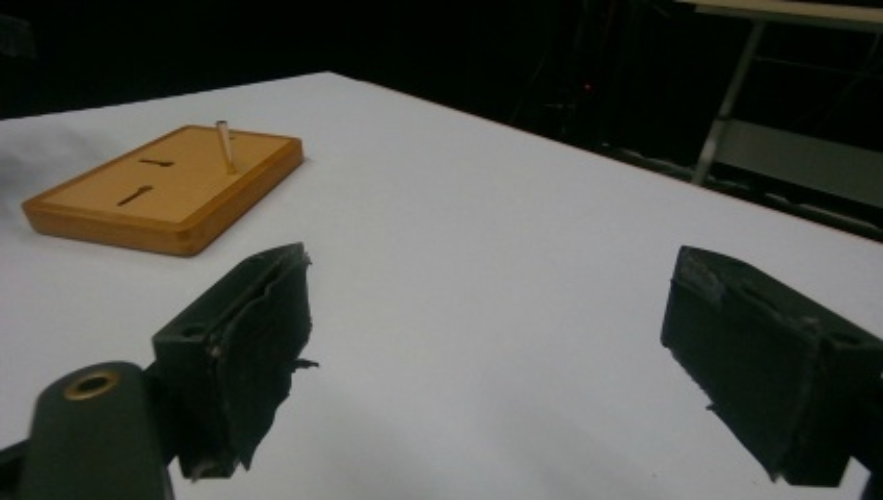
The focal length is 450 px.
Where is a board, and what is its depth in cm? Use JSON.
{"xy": [167, 188], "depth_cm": 32.1}
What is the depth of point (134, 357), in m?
0.22
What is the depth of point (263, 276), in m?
0.08
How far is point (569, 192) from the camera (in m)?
0.40
